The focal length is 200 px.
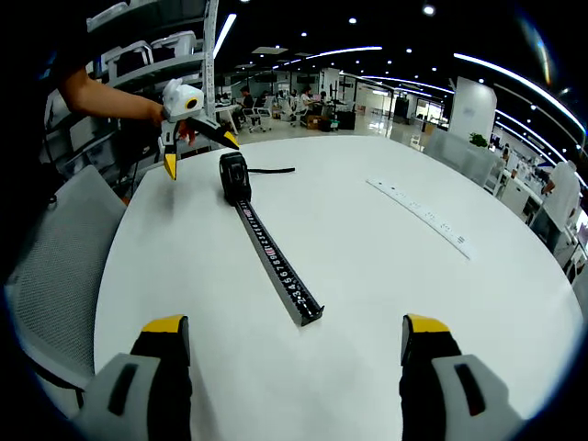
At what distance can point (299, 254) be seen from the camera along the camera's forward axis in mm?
258

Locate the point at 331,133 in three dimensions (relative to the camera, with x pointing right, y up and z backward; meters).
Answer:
(0.787, 2.187, -4.132)

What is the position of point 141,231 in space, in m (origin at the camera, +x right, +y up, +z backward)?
(-0.293, -0.007, -0.281)

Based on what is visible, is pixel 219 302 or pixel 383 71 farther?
pixel 383 71

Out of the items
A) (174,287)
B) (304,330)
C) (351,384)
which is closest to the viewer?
(351,384)

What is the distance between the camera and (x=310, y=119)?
4.319 meters

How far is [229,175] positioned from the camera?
1.025 feet

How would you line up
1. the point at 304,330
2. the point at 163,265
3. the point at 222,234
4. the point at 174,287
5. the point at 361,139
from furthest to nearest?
1. the point at 361,139
2. the point at 222,234
3. the point at 163,265
4. the point at 174,287
5. the point at 304,330

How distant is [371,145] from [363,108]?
5.539 metres

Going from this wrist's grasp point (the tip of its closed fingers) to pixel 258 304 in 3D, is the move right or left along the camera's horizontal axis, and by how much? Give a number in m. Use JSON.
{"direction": "left", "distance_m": 0.046}

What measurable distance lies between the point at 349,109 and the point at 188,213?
5.646m

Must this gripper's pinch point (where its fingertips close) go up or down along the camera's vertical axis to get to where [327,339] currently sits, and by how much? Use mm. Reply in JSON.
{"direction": "down", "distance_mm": 50}

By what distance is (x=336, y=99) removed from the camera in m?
4.416

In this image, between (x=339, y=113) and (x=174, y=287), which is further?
(x=339, y=113)

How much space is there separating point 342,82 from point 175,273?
21.707ft

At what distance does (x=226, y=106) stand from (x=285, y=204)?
4727mm

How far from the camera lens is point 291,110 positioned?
4.690 m

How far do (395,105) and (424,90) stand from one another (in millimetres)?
1267

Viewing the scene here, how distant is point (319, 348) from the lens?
6.34 inches

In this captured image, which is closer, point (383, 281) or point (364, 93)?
point (383, 281)

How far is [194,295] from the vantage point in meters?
0.198

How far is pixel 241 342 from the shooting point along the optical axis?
16.2 cm

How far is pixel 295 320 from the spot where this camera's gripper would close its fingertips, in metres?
0.070

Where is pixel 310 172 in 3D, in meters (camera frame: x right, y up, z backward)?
(0.033, 0.137, -0.470)

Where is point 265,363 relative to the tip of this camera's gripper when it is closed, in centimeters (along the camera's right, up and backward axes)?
(-3.3, -6.5, -2.2)

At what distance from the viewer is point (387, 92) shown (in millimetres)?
4713

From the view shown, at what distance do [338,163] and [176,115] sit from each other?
43.0cm
